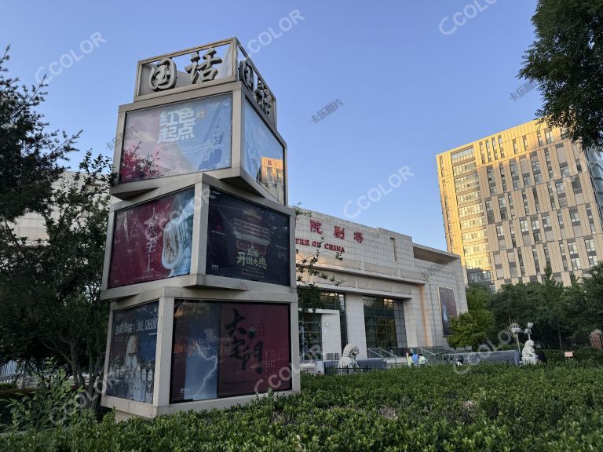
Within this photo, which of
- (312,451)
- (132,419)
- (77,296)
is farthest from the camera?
(77,296)

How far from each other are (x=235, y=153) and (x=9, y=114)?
18.8ft

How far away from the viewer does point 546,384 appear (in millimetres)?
8125

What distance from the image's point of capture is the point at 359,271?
39.5 metres

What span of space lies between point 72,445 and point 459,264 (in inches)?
2241

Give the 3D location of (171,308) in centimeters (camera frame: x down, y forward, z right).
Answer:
(169, 817, -265)

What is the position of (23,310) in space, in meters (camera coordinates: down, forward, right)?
(2.33, 11.05, -7.69)

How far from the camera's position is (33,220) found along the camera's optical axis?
1339 inches

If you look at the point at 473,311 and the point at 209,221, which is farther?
the point at 473,311

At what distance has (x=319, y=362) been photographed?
26.1 meters

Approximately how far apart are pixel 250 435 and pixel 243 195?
586 centimetres

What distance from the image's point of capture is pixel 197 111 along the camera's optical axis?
10.2 metres

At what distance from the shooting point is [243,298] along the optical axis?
916 cm

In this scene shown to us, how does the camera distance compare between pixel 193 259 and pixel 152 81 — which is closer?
pixel 193 259

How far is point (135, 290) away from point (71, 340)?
3.98m

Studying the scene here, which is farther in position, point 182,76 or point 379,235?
point 379,235

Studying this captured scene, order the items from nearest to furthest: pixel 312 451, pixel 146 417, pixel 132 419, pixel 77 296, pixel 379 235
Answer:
pixel 312 451 → pixel 132 419 → pixel 146 417 → pixel 77 296 → pixel 379 235

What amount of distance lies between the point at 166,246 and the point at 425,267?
45.4 meters

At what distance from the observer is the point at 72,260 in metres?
11.6

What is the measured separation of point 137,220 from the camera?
32.7ft

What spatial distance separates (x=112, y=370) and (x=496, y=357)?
77.2ft

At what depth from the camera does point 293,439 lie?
468 cm

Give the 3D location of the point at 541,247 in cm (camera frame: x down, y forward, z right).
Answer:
(428, 7925, 4750)
